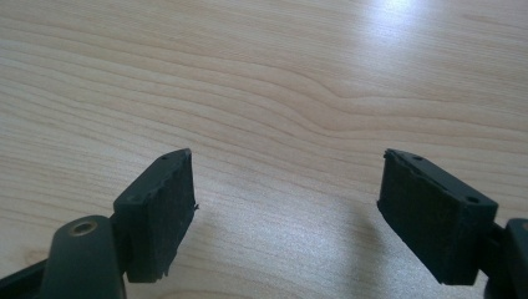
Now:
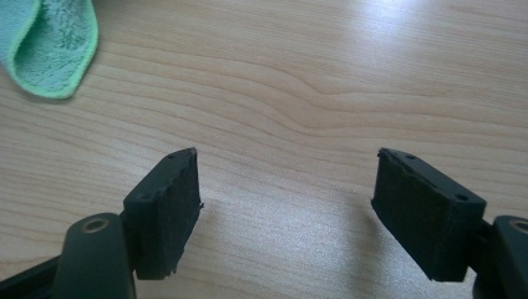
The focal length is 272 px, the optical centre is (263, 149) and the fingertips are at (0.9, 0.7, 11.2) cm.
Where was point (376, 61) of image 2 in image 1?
[393, 67]
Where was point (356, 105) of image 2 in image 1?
[375, 108]
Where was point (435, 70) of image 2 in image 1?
[451, 77]
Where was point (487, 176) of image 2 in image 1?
[505, 180]
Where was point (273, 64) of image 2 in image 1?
[291, 67]
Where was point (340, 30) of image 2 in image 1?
[356, 36]
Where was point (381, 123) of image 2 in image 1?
[399, 127]
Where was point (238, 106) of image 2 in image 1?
[259, 107]
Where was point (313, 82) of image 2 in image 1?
[331, 86]
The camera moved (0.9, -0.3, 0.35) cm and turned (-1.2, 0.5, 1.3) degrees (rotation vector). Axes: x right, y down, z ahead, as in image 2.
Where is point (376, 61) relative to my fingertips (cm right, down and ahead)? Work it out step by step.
In image 1: (393, 67)
Lens distortion: small
Without the rotation = (393, 67) rotated by (1.2, -0.5, -1.3) degrees = (389, 58)
Disparity in x = 389 - 376 = 13 px
Pixels from centre = 389 - 263 = 126 px
Depth = (focal length * move right - pixels from centre * move ahead) / disparity = (272 * 0.9 - 126 * 0.35) / 13 = (244.8 - 44.1) / 13 = 200.7 / 13 = 15.4 cm
Right of the camera = (x - centre x) * depth / focal length = (376 - 263) * 15.4 / 272 = 6.4 cm
Down from the camera = (y - centre y) * depth / focal length = (61 - 149) * 15.4 / 272 = -5.0 cm
From the fingertips = (right, down, depth) - fingertips = (6.4, -5.0, 15.4) - (0.9, 0.7, 11.2) = (5.5, -5.7, 4.2) cm
If I closed now, would that point be between the fingertips? no
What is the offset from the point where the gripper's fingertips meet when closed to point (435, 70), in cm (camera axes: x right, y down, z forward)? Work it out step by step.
In image 1: (451, 77)
Lens distortion: small
Without the rotation = (451, 77) rotated by (1.2, -0.5, -1.3) degrees = (447, 67)
Disparity in x = 447 - 435 = 12 px
Pixels from centre = 447 - 263 = 184 px
Depth = (focal length * move right - pixels from centre * move ahead) / disparity = (272 * 0.9 - 184 * 0.35) / 12 = (244.8 - 64.4) / 12 = 180.4 / 12 = 15.0 cm
Right of the camera = (x - centre x) * depth / focal length = (435 - 263) * 15.0 / 272 = 9.5 cm
Down from the camera = (y - centre y) * depth / focal length = (70 - 149) * 15.0 / 272 = -4.4 cm
From the fingertips = (right, down, depth) - fingertips = (9.5, -4.4, 15.0) - (0.9, 0.7, 11.2) = (8.6, -5.1, 3.8) cm
If I closed now, would that point be between the fingertips? no
